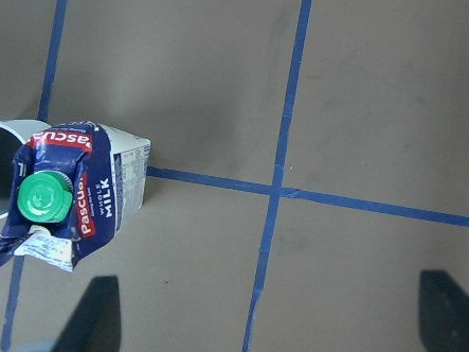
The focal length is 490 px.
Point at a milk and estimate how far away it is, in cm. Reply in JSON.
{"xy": [69, 197], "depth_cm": 29.6}
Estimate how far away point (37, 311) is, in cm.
49.9
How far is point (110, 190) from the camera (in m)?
0.32
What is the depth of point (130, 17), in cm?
49.2
